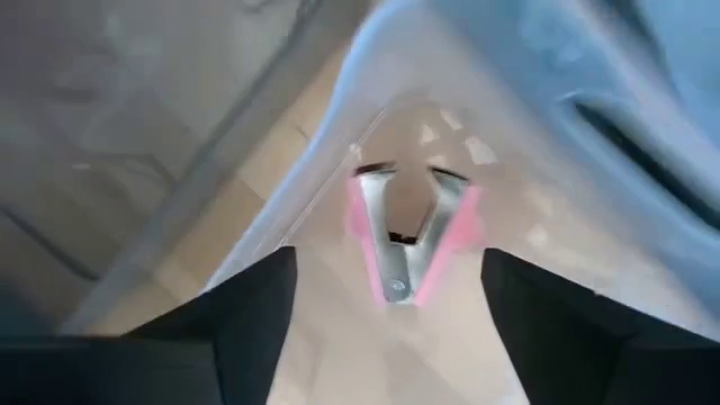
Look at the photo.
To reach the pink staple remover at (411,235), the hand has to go right.
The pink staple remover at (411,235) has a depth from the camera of 15.3 cm.
